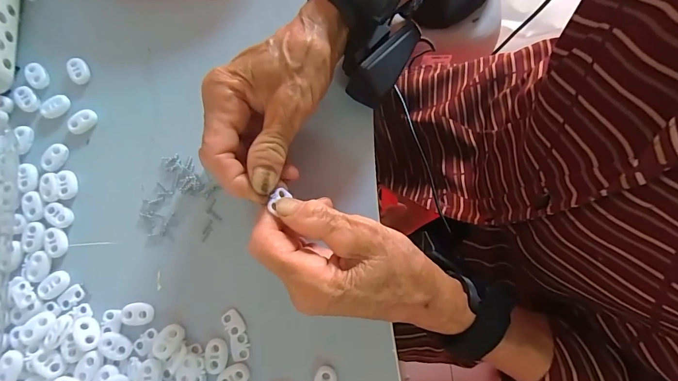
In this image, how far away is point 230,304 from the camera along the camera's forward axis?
0.256m

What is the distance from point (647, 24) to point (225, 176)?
0.780 feet

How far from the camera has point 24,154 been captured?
0.908 ft

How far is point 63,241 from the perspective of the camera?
26.3 centimetres

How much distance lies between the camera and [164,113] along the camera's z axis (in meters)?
0.288

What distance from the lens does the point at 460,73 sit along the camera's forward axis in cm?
44.7

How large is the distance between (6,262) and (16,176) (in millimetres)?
63

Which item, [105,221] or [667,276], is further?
[105,221]

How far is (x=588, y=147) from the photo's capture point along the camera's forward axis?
0.225 metres

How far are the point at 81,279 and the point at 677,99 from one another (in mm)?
370

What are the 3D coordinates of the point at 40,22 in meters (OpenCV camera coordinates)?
(-0.246, -0.139, 0.298)

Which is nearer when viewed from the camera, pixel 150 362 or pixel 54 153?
pixel 150 362

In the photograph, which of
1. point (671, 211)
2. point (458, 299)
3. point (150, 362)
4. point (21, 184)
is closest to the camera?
point (671, 211)

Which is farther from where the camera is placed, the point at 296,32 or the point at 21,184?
the point at 21,184

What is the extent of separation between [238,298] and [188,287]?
0.037 meters

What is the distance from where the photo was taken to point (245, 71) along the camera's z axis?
8.44 inches

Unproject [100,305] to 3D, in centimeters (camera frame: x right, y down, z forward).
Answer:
(-16.8, 8.1, 25.4)

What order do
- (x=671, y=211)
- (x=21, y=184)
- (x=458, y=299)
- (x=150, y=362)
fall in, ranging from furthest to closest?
(x=21, y=184), (x=150, y=362), (x=458, y=299), (x=671, y=211)

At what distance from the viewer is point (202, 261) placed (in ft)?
0.862

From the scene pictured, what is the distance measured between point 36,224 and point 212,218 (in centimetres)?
12.6

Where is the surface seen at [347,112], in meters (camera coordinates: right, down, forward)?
(0.007, -0.060, 0.277)

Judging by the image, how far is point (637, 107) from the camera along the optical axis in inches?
7.54

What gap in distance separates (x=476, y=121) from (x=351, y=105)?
7.84 inches
